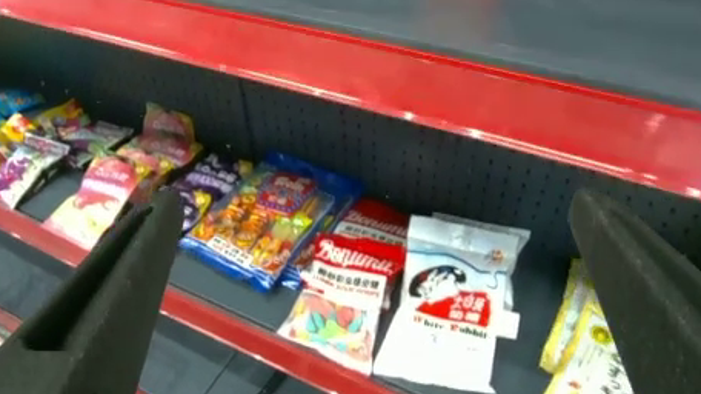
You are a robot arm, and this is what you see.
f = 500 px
### What distance is the spot at (434, 377) from the camera at?
It's 58.6 centimetres away.

### How far is the spot at (294, 308) to the spot at (245, 159)?
Roughly 36.6 centimetres.

### What is the distance between the camera and the spot at (9, 76)?
That's 112.2 centimetres.

### Is the spot at (528, 231) set back farther from the camera than the spot at (245, 159)? Return a boolean.
False

